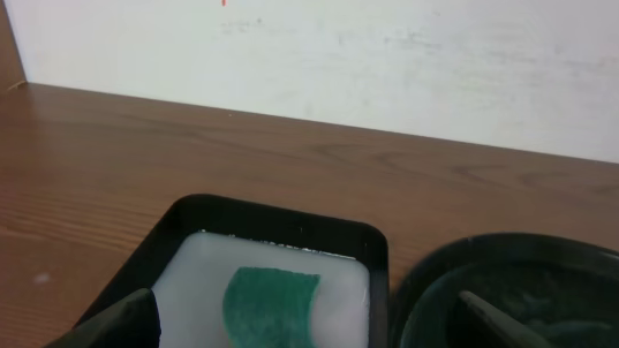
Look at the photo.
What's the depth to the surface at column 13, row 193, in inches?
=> Depth: 14.8in.
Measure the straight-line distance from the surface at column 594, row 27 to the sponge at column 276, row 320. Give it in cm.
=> Around 56.7cm.
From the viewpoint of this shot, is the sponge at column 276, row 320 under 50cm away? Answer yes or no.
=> yes
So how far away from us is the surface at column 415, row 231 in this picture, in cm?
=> Somewhere near 39.5cm.
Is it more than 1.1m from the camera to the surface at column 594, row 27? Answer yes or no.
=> no
